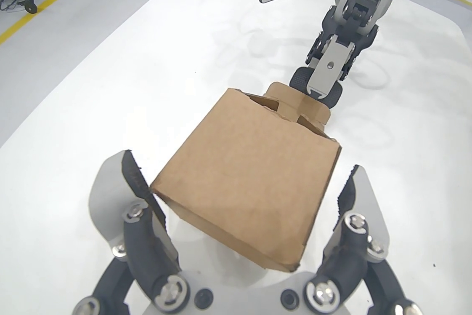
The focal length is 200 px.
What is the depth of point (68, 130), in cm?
19.1
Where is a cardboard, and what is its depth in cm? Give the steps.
Position in the image: (250, 174)
Endpoints: (196, 127), (320, 202)
Span in the image = sqrt((320 - 196)^2 + (202 - 127)^2) = 145 px
Real span: about 8.0 cm
Distance from the camera = focal length * real span / span in the image = 200 * 8.0 / 145 = 11.0 cm
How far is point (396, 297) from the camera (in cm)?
6.6
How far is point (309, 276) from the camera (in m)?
0.061
